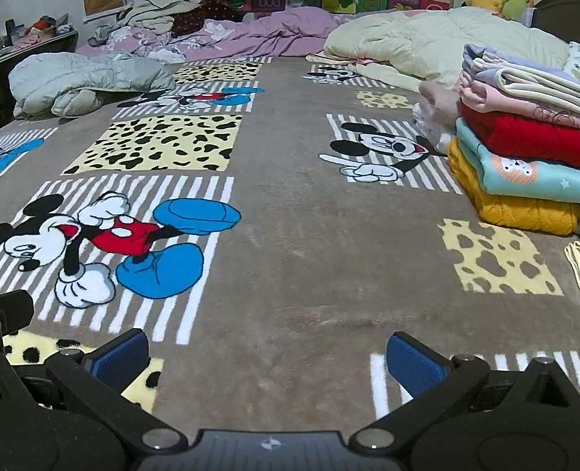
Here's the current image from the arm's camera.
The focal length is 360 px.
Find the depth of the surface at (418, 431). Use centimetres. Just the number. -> 5.8
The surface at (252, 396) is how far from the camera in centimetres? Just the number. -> 25.8
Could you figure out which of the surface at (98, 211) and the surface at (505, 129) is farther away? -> surface at (98, 211)
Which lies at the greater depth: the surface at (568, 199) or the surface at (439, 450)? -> surface at (568, 199)
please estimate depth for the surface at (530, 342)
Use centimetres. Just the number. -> 28.7
